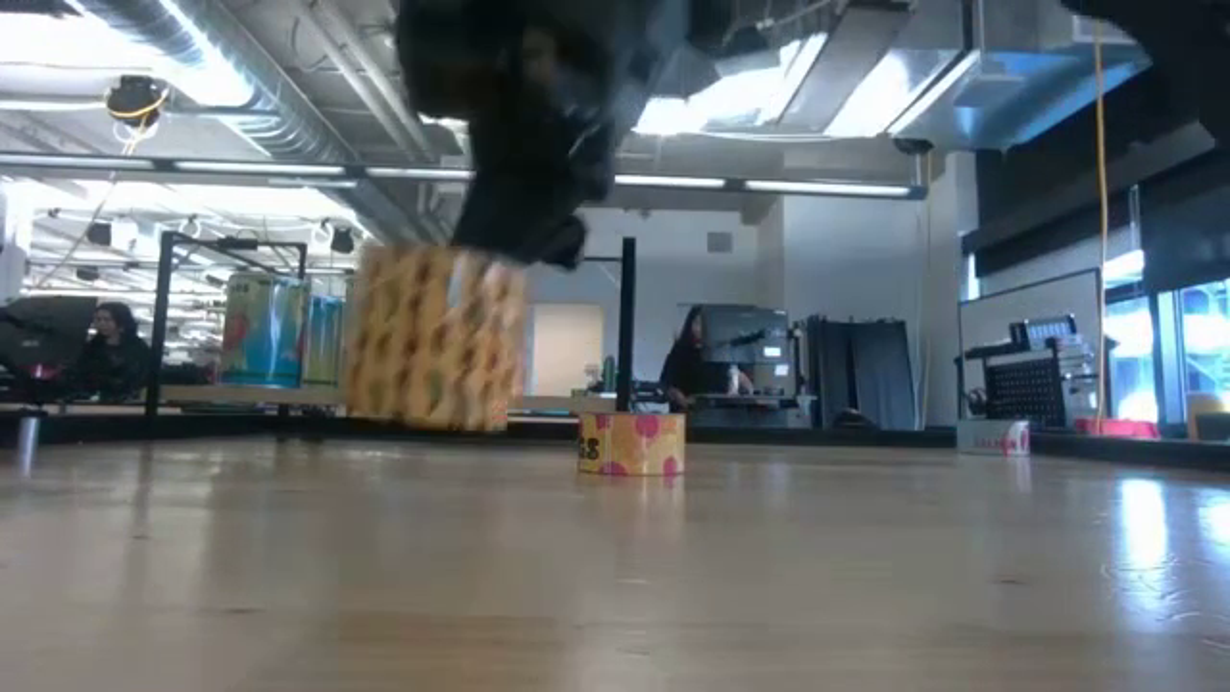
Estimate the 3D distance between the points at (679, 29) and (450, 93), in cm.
11.9
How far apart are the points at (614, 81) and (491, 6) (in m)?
0.057
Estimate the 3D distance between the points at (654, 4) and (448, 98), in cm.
10.9
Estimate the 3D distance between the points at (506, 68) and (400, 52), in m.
0.050
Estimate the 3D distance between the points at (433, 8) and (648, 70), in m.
0.097
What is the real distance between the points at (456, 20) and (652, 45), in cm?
8.8
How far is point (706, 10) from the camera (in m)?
0.328
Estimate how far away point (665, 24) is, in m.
0.304
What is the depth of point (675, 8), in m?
0.308
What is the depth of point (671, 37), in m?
0.311
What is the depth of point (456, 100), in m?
0.308
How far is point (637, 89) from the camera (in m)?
0.296
